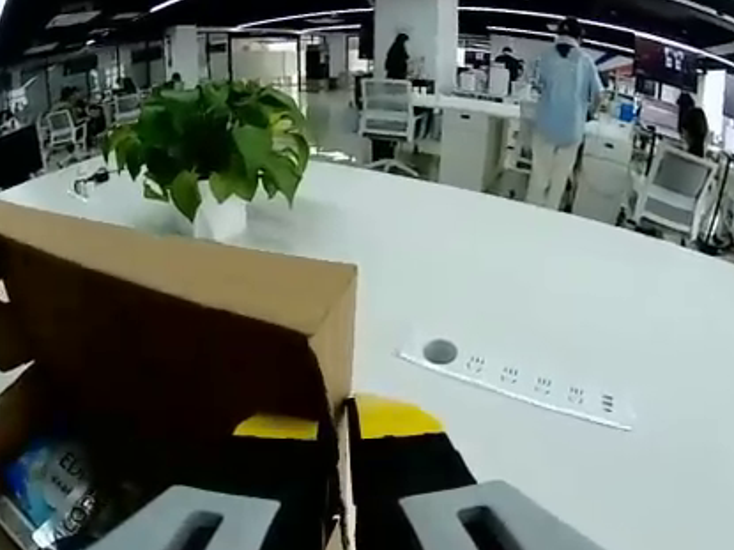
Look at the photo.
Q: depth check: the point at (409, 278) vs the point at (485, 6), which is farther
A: The point at (485, 6)
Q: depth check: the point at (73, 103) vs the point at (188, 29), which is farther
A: The point at (188, 29)
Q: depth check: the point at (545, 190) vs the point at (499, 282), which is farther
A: The point at (545, 190)
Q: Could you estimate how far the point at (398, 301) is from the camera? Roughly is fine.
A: 0.5 m
